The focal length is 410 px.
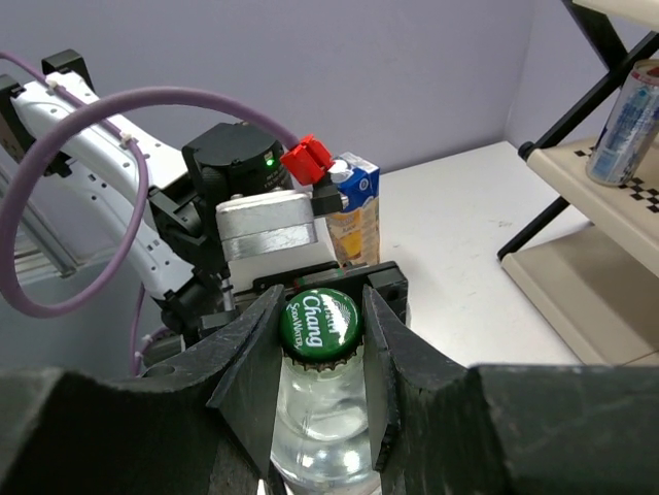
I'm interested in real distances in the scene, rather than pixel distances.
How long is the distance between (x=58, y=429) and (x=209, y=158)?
231 millimetres

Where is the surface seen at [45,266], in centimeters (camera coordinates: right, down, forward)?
(-59.5, 4.3, 81.6)

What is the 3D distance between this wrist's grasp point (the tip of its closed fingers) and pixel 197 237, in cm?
20.1

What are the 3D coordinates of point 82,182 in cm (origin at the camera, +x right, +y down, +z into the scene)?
(-28.8, -7.1, 45.3)

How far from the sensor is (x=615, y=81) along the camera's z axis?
1.662ft

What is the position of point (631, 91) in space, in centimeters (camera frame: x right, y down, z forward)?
(30.9, -16.2, 42.1)

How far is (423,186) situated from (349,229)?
345 mm

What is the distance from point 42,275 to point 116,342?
268 millimetres

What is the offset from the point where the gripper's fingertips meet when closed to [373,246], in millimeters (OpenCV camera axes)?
(62, -16, 501)

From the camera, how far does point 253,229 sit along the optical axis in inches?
7.26

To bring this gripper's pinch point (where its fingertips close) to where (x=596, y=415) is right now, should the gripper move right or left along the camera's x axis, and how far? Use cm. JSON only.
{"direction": "right", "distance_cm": 2.7}

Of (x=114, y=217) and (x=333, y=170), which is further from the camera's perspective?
(x=333, y=170)

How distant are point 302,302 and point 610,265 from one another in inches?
27.48

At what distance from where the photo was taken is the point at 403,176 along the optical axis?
0.913 m

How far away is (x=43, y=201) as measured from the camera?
0.720m

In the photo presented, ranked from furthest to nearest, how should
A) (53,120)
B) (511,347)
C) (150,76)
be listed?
(150,76)
(511,347)
(53,120)

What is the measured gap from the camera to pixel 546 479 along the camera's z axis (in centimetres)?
2.9

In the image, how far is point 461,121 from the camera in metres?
0.912

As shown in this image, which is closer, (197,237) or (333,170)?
(197,237)

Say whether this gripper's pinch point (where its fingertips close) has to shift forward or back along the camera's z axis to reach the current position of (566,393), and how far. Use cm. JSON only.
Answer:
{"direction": "back", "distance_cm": 11.4}

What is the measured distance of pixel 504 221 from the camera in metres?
0.782

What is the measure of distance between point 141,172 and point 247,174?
0.144 m

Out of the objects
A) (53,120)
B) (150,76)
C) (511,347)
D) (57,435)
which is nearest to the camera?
(57,435)

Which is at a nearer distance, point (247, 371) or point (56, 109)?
point (247, 371)

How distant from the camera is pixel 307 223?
0.186 m

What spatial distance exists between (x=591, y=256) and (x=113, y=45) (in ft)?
2.709

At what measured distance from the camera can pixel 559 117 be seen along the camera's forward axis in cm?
80.4
